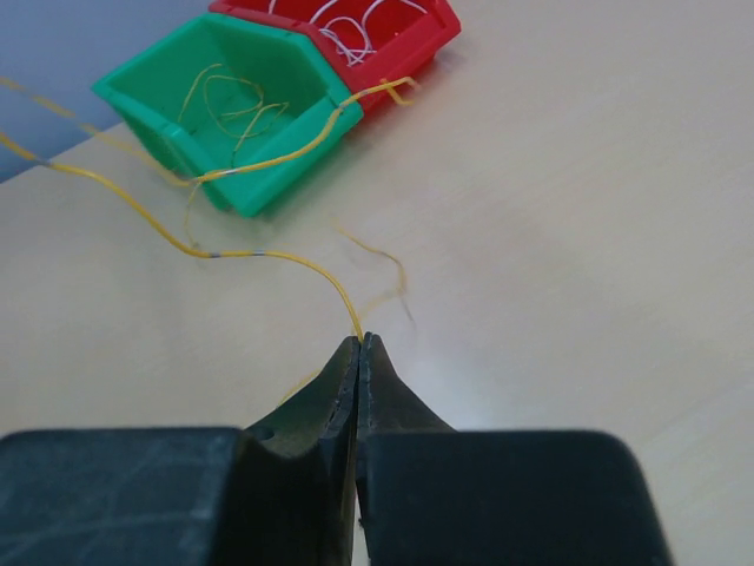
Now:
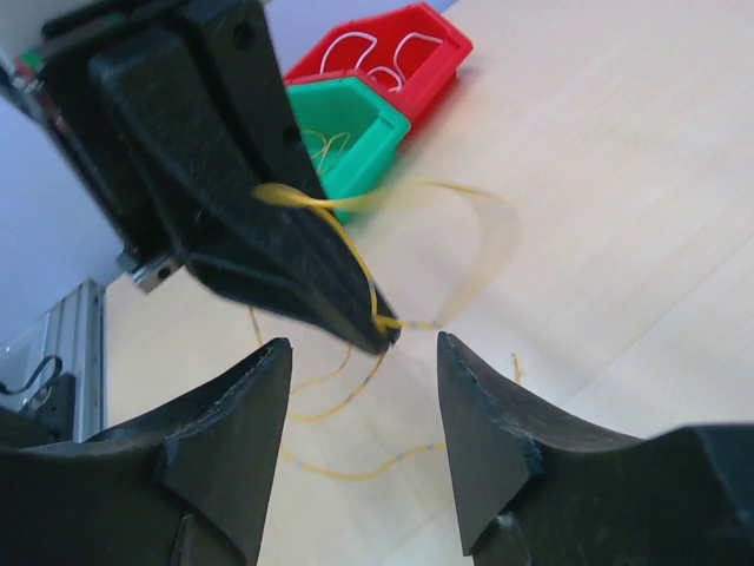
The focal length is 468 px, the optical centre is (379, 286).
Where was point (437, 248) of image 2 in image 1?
[356, 289]
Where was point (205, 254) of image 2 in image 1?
moved
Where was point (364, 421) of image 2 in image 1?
hidden
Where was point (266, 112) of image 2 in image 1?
moved
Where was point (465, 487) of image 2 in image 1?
on the gripper
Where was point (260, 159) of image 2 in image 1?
moved
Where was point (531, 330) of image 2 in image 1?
hidden
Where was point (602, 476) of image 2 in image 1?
on the gripper
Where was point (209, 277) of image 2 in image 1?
moved
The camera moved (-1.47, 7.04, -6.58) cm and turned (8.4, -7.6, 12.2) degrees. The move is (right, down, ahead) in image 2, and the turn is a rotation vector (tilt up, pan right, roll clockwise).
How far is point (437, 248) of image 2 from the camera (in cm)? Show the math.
In image 1: (356, 289)
Lens distortion: small
With the camera's turn undone = (356, 289) rotated by (-8.4, 7.6, -12.2) degrees = (426, 356)
Shift in y = 356 - 248 = 108 px
Pixels from centre = 356 - 286 = 70 px
Depth = (focal length * move down - pixels from centre * move ahead) / shift = (468 * 7.04 - 70 * (-6.58)) / 108 = (3294.72 - (-460.6)) / 108 = 3755.32 / 108 = 34.8 cm
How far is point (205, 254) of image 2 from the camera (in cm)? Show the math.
In image 1: it moved, so can't triangulate
Depth: about 17.1 cm
